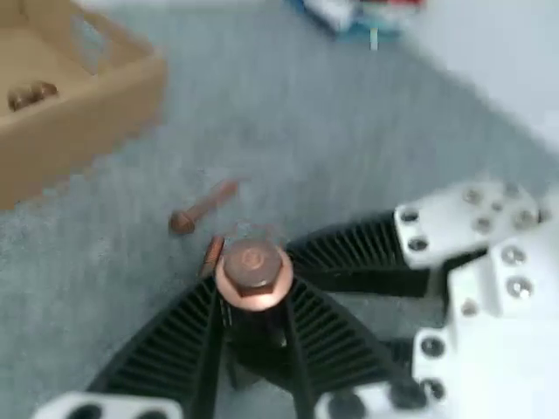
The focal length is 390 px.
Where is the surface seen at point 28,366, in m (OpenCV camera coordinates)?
(-0.135, 0.085, 0.214)

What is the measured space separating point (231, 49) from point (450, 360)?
0.450 metres

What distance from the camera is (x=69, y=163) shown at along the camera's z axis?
29.0 cm

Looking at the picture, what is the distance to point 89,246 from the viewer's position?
0.266m

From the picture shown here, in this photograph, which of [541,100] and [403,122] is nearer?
[403,122]

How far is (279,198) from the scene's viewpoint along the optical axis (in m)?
0.346

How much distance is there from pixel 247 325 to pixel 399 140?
39.3cm

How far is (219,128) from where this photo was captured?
38.0 centimetres

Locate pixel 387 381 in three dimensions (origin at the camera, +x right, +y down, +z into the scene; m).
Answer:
(0.022, 0.035, 0.081)

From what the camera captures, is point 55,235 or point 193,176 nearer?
point 55,235

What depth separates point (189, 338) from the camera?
0.097 m

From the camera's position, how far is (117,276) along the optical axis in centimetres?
25.9

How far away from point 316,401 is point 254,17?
0.562 meters

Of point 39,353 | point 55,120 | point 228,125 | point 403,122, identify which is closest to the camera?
point 39,353

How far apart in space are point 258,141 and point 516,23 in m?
0.432

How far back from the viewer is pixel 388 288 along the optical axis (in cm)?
14.3

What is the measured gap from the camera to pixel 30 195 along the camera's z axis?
0.276 metres
